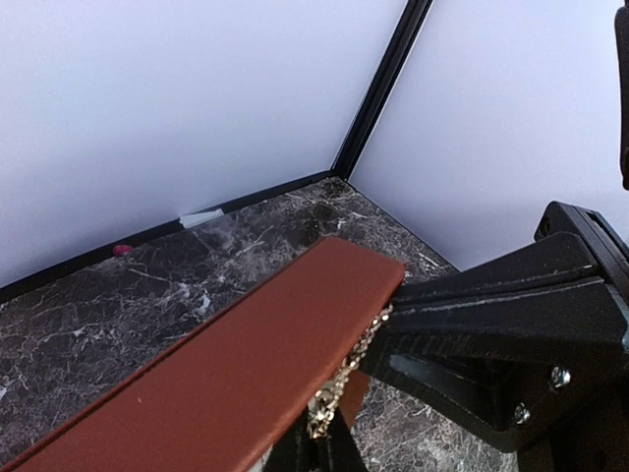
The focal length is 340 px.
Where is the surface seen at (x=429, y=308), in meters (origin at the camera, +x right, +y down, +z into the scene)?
(0.032, 0.018, 0.082)

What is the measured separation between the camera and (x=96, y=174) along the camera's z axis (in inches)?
11.25

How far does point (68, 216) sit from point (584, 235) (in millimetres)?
387

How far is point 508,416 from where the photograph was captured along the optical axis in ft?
0.27

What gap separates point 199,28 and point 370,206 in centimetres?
40.5

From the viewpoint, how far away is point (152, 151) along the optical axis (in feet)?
1.07

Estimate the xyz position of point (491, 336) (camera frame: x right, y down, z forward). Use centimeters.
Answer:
(4.4, 2.3, 6.9)

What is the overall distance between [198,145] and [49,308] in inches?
9.53

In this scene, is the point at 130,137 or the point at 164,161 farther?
the point at 164,161

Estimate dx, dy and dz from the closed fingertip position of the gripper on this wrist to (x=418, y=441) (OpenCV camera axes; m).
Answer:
(0.107, 0.144, 0.183)

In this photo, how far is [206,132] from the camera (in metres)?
0.37

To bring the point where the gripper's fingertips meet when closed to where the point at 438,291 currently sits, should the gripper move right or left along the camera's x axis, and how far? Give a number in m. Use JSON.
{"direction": "right", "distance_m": 0.033}

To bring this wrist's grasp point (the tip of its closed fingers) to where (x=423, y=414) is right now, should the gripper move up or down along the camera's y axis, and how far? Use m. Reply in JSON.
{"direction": "down", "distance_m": 0.128}

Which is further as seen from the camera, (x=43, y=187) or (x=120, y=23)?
(x=43, y=187)

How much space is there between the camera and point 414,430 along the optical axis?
0.28m

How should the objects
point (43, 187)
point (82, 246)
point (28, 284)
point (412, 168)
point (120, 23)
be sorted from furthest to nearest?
point (412, 168)
point (82, 246)
point (28, 284)
point (43, 187)
point (120, 23)

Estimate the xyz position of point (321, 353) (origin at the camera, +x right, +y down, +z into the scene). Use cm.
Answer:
(0.3, 2.4, 6.7)

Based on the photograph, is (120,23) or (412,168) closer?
(120,23)

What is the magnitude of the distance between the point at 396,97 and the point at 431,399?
589 mm

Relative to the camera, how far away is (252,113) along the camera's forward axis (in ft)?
1.33

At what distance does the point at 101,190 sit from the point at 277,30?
0.26 meters

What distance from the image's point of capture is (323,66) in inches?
17.46

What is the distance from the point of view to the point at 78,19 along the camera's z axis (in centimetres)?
17.8

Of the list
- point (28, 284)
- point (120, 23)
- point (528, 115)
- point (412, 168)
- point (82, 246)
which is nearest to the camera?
point (120, 23)

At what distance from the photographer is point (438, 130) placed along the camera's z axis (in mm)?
546

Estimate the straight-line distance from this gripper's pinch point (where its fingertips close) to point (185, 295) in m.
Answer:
0.26

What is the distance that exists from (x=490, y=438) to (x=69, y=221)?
14.69 inches
